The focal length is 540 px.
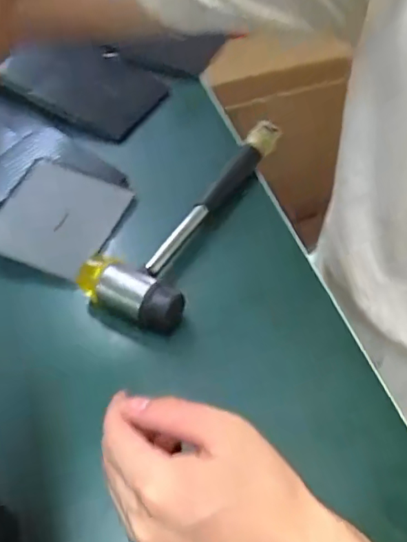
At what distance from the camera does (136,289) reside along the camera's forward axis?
1.291ft

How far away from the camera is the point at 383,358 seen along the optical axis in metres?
0.499

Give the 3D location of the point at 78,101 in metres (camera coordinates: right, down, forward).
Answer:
(-0.127, -0.174, 0.564)

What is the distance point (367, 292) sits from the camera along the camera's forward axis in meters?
0.423

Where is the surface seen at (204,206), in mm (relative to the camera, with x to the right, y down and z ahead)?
(1, -55, 467)

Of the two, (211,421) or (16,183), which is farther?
(16,183)

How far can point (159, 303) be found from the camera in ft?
1.274

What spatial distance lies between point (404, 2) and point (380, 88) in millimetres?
50

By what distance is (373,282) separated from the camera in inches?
16.33

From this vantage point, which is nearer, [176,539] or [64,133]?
[176,539]

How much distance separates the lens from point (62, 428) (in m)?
0.511

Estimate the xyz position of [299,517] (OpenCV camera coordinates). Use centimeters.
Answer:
(4.7, 12.0, 26.0)

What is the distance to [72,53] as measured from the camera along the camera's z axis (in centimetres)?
48.9

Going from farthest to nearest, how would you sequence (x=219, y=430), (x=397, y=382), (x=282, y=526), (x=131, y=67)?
(x=131, y=67) → (x=397, y=382) → (x=219, y=430) → (x=282, y=526)

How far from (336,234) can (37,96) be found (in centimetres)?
31.8

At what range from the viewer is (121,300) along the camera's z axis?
0.395 meters

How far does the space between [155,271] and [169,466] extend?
0.182 meters

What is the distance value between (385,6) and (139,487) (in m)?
0.278

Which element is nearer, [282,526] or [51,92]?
[282,526]

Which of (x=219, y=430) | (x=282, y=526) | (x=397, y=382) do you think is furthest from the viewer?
(x=397, y=382)

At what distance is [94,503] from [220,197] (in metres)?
0.305

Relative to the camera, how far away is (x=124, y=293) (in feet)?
1.297
